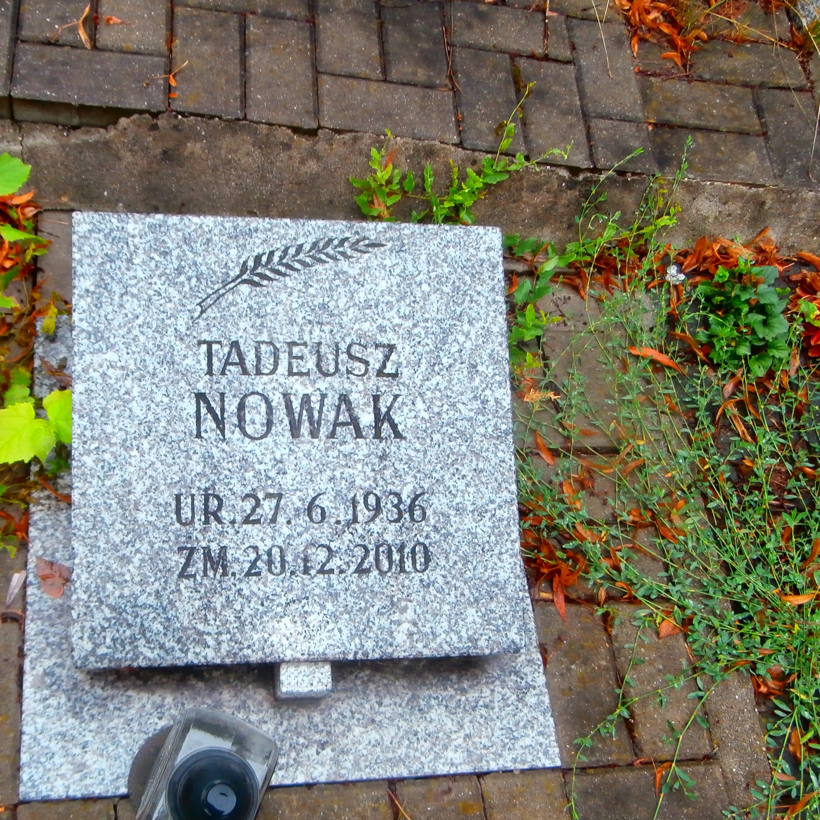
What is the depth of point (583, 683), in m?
1.178
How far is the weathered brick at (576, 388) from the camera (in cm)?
139.2
